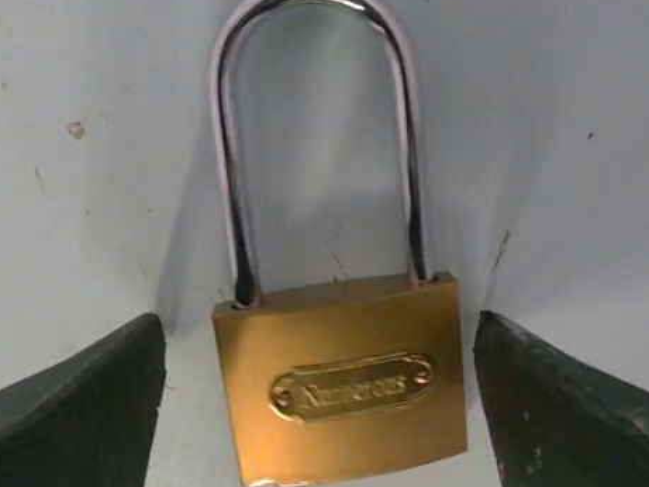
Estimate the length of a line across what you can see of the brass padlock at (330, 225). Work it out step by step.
Actual size: about 4.7 cm
Edges: (230, 243), (424, 209)
Size in the image = sqrt((424 - 230)^2 + (243 - 209)^2) = 197 px
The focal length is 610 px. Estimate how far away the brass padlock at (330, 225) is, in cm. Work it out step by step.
Depth = focal length * actual size / size in the image = 610 * 4.7 / 197 = 14.6 cm
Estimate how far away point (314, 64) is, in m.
0.14
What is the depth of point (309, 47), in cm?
13.6
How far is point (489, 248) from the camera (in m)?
0.15
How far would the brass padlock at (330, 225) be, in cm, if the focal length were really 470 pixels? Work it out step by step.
Depth = focal length * actual size / size in the image = 470 * 4.7 / 197 = 11.2 cm
